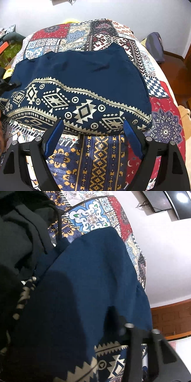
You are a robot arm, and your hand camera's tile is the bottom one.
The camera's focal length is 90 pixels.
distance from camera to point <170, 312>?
1.44 metres
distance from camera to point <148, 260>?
1.18 metres
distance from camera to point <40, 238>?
0.08 metres
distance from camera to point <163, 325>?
1.36 metres
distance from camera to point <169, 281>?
1.26 metres
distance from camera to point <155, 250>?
1.02 metres
